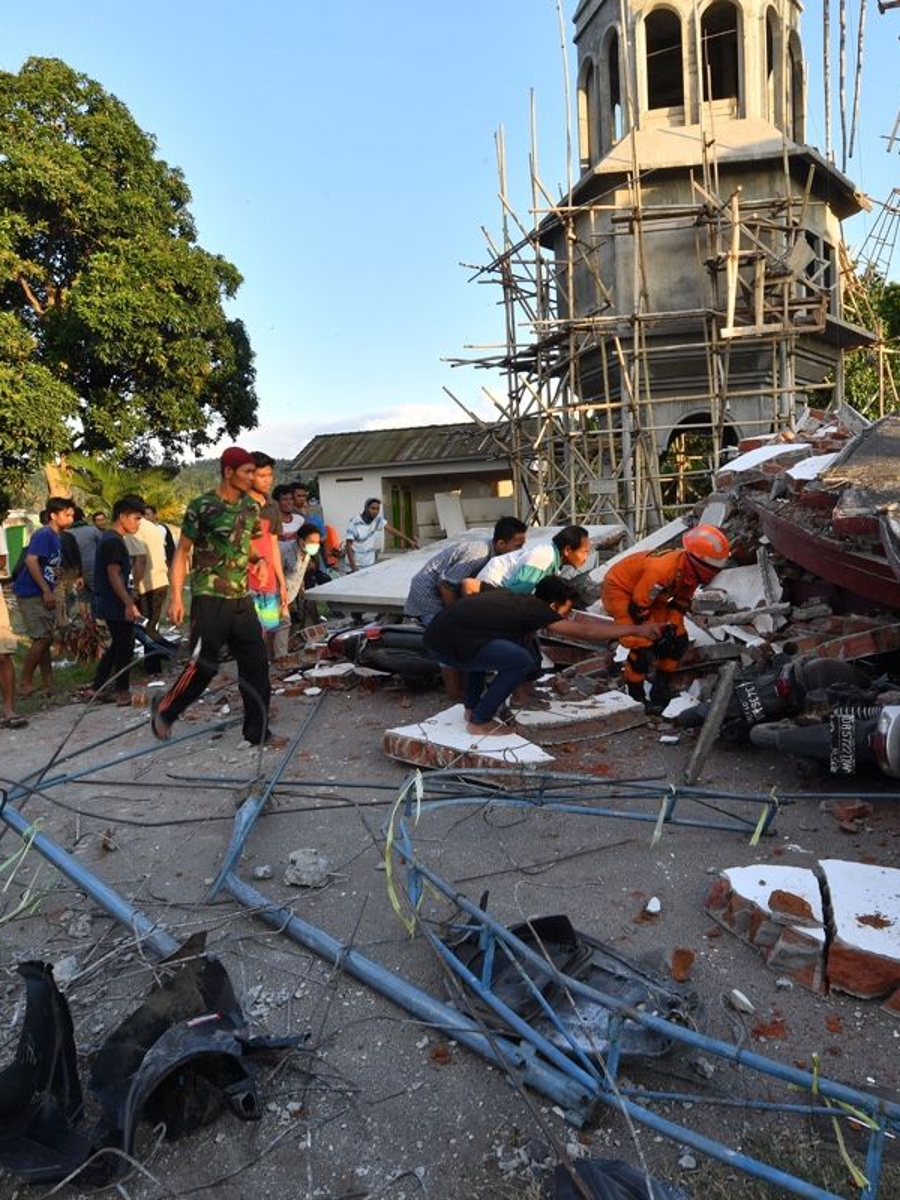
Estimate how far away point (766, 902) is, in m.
2.975
